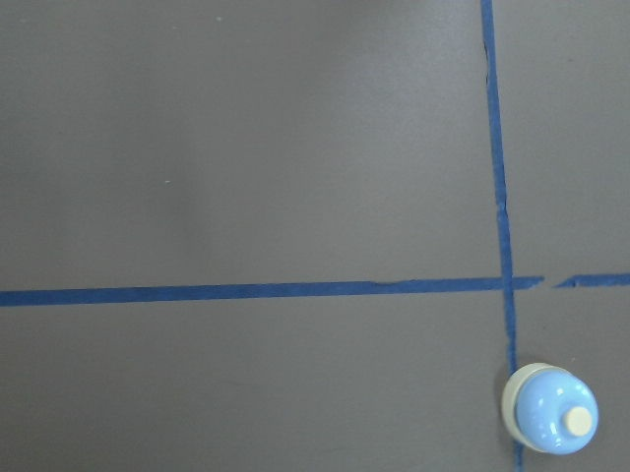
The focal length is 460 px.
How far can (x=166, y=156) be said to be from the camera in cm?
32.1

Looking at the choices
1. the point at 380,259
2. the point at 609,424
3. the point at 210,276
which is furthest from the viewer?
the point at 609,424

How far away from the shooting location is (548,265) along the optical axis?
1.203 ft

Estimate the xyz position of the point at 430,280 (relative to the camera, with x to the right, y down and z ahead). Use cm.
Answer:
(8.8, 3.2, 34.8)

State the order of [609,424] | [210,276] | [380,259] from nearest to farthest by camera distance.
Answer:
[210,276], [380,259], [609,424]

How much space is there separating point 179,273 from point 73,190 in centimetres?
9.0

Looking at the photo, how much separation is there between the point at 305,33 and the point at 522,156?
19.7 cm

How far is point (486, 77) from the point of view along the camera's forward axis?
0.371m

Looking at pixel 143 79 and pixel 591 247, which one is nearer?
pixel 143 79

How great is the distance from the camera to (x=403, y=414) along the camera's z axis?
0.336 meters

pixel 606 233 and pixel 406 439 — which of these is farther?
pixel 606 233

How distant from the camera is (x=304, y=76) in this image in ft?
1.127

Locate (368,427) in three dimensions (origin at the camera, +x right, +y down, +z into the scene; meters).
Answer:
(0.038, 0.137, 0.331)

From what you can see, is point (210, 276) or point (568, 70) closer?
point (210, 276)

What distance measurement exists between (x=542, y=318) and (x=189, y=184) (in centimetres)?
29.0

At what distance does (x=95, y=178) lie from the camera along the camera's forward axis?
31.2 centimetres

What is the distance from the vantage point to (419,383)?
1.117 feet

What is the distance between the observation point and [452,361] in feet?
1.136

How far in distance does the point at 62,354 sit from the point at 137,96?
0.181m

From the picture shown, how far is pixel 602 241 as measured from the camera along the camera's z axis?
37.7cm

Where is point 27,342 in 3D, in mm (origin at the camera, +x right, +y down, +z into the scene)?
(-187, 68, 296)

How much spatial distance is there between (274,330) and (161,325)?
0.076 m

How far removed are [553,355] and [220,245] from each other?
0.272 meters
